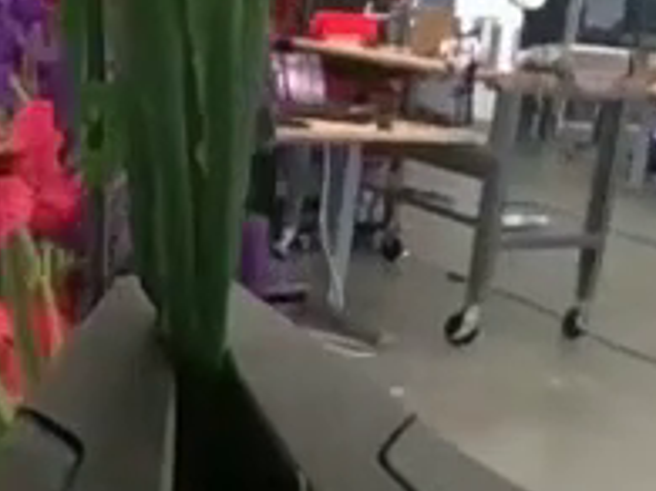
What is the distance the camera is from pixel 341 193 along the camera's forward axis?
407.5cm

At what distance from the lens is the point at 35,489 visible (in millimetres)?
63

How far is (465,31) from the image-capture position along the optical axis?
3.787 metres

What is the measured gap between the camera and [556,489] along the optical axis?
301.0 centimetres

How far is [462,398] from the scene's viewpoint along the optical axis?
3494mm

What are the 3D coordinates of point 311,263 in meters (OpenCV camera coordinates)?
(-0.084, 0.068, 4.415)

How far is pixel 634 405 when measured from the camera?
12.098 feet

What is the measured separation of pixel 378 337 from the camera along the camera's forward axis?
12.748ft

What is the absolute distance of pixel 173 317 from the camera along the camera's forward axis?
0.091m

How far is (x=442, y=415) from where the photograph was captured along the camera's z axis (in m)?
3.324

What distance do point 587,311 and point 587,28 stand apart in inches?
66.37

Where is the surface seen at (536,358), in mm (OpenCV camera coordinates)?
(666, 365, 3940)

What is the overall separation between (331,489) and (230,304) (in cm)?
3.2

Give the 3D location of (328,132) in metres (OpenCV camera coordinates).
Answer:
(-0.011, -0.366, 3.574)
